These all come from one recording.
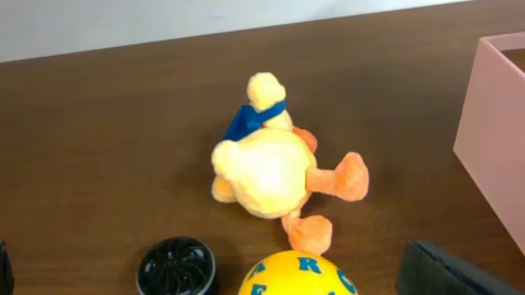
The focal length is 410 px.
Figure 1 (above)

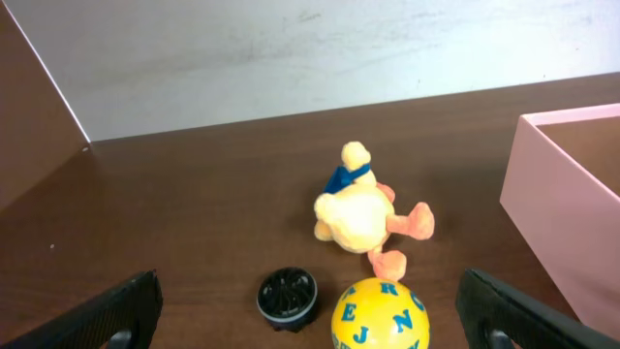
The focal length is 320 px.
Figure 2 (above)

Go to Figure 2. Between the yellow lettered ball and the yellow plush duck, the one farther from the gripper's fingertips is the yellow plush duck.
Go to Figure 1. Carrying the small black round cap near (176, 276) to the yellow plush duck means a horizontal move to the right in the frame.
